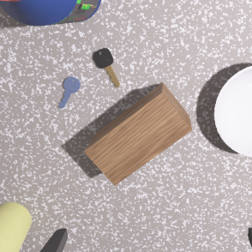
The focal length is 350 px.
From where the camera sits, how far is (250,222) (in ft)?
1.510

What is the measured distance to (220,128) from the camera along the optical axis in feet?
1.292

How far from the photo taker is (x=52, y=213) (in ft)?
1.615

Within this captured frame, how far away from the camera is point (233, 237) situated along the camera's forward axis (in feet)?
1.545

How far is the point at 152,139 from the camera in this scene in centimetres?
38.0

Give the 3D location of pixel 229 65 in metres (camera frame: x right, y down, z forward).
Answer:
(0.123, -0.072, 0.399)

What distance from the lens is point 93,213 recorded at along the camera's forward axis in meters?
0.485

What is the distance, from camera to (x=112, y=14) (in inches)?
15.68

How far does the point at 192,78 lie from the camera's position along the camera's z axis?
409 millimetres

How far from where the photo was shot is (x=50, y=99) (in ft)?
1.444
